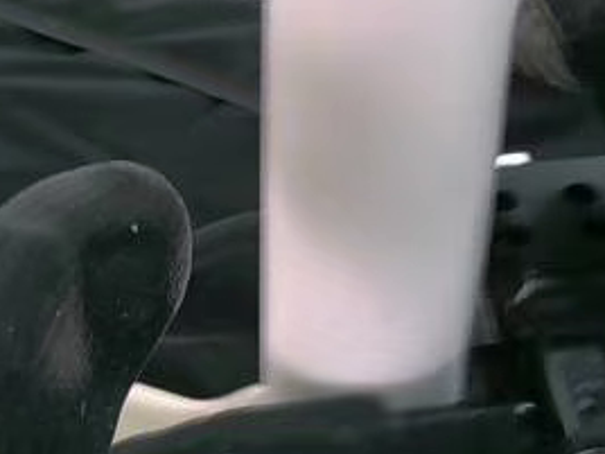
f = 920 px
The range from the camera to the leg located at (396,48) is 12.3cm.
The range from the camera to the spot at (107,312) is 8.4cm.
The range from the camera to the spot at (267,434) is 14.4cm.
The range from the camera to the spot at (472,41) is 12.4cm.
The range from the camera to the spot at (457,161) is 13.3cm.
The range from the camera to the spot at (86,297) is 8.0cm.
